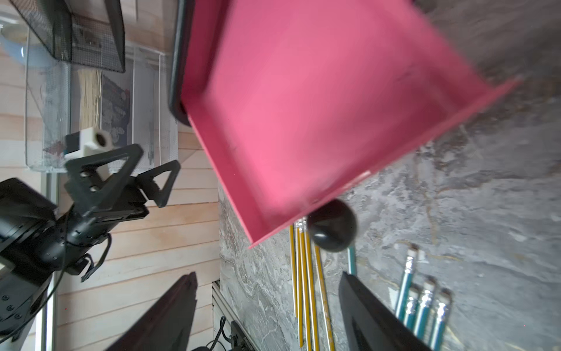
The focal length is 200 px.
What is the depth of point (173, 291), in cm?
7.5
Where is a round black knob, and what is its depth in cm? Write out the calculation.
Position in the image: (332, 222)
Endpoints: (312, 239), (354, 215)
Span in pixels = sqrt((354 - 312)**2 + (239 - 215)**2) = 48 px
Physical span ~ 2.8 cm
Depth = focal length * physical span / span in pixels = 200 * 2.8 / 48 = 11.7 cm
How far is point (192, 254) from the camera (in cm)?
67.8
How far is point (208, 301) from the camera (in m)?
0.70
